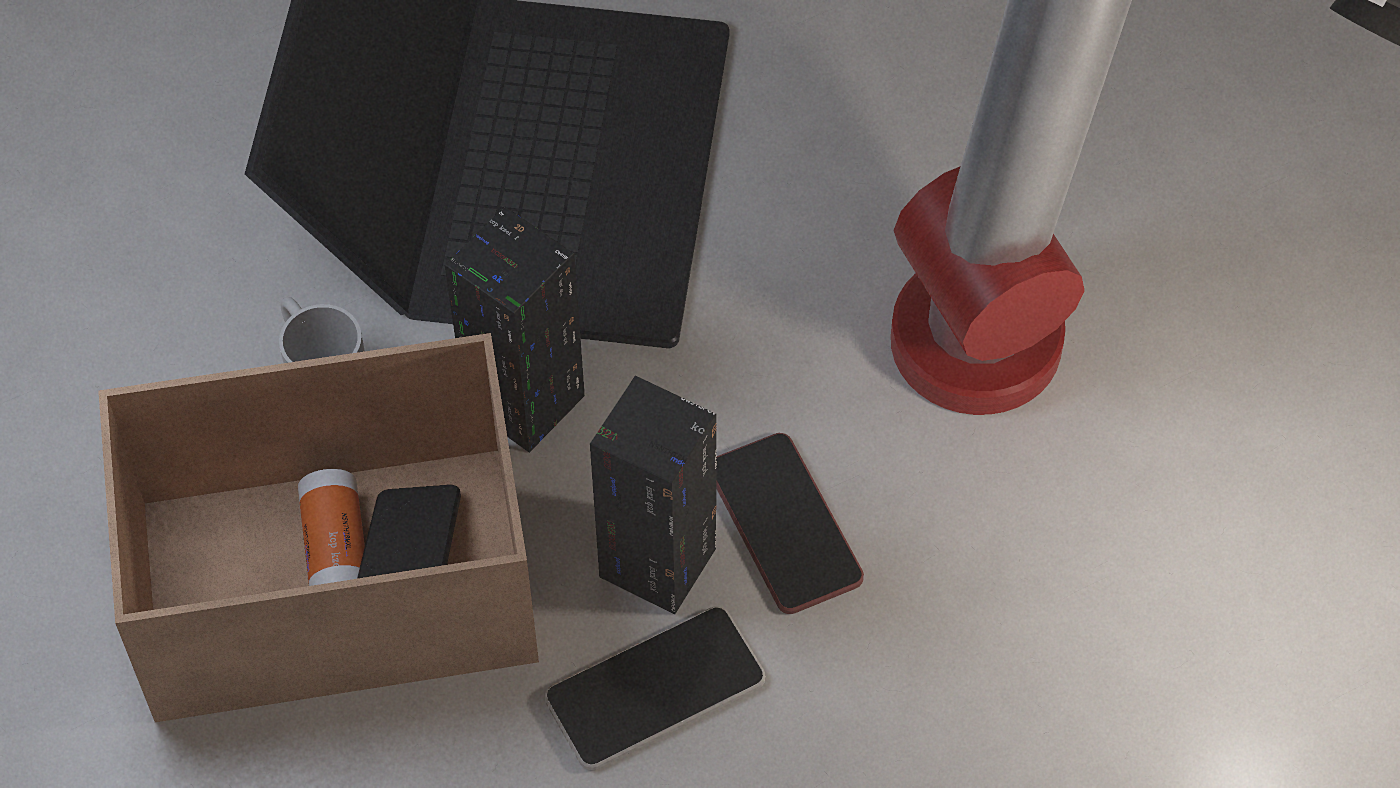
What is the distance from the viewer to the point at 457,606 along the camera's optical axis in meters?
2.10

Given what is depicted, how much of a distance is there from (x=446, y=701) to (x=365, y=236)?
402 mm

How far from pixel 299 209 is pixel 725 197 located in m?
0.39

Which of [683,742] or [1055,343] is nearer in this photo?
[683,742]

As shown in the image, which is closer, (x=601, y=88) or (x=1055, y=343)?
(x=1055, y=343)

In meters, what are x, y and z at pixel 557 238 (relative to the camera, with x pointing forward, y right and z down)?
(2.401, -0.121, -0.132)

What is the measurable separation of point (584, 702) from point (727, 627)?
0.13 meters

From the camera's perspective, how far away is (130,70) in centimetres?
251.3

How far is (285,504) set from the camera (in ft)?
7.47

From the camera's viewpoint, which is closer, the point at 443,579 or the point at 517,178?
the point at 443,579

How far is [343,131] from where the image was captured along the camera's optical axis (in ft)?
7.64

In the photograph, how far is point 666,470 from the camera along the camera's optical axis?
2.05m

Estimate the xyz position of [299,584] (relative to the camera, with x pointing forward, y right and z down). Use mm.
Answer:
(2240, -318, 151)

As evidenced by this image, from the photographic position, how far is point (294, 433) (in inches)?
87.71

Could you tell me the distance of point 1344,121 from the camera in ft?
8.13

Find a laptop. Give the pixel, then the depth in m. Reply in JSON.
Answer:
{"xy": [491, 132], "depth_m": 2.461}

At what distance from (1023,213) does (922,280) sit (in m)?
0.15

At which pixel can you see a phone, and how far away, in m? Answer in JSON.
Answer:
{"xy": [786, 524], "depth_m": 2.261}

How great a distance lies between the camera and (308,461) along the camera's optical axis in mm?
2267
